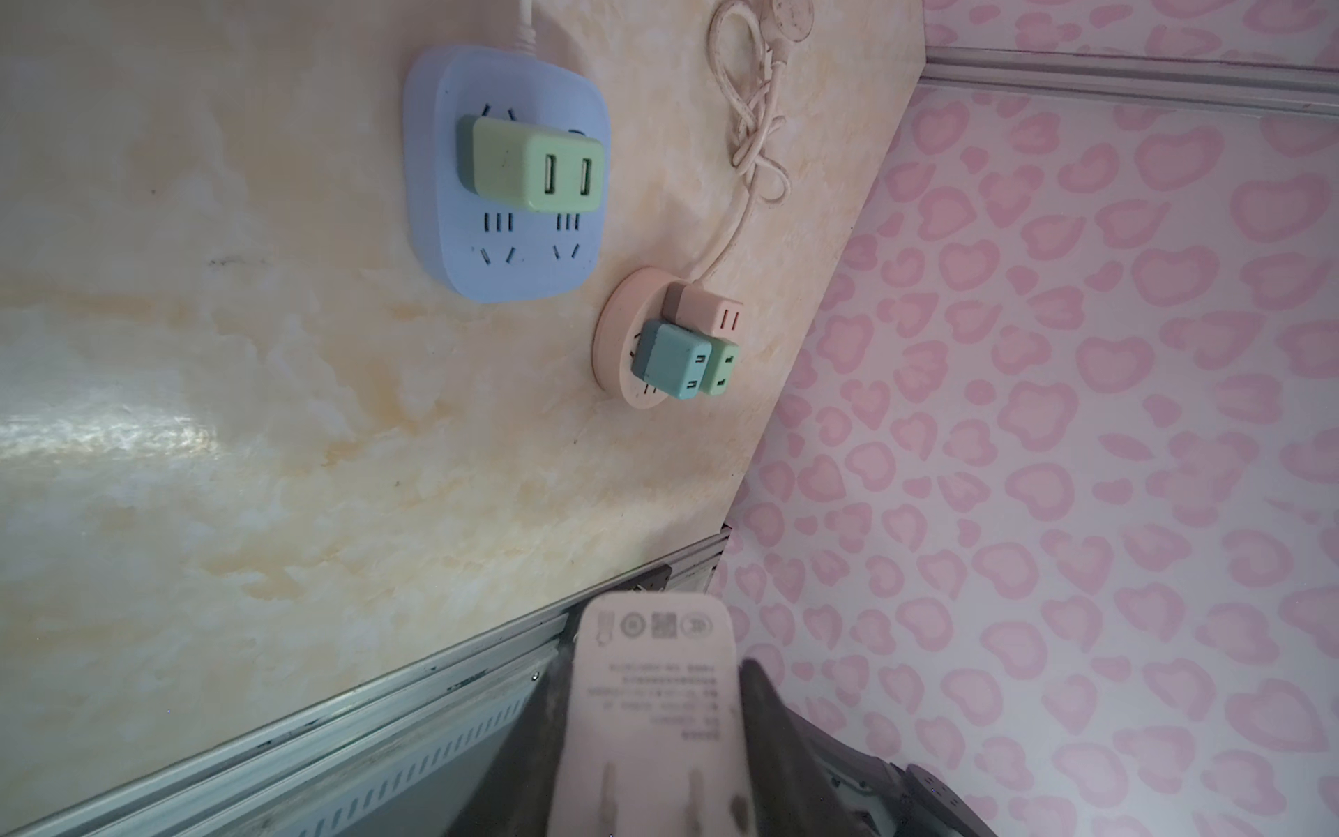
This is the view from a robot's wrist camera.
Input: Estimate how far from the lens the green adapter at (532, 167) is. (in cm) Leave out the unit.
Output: 16.8
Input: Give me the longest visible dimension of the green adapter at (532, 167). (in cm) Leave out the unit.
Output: 5.9
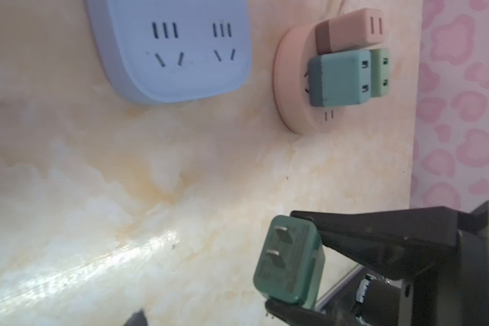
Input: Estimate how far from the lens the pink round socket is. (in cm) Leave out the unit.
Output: 26.4
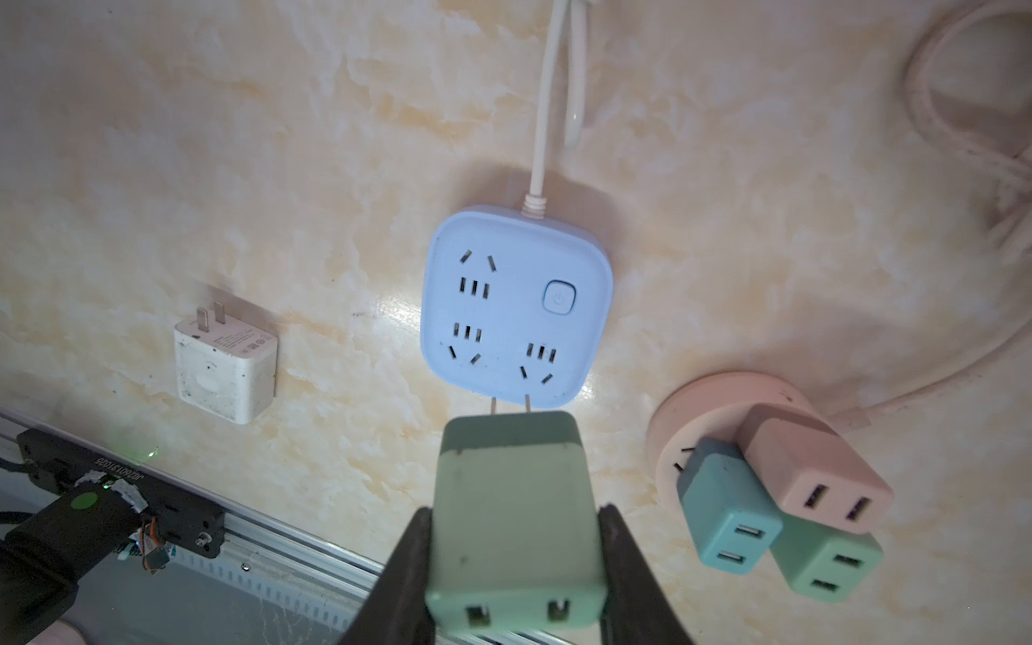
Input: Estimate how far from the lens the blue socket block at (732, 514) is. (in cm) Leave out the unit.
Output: 16.5
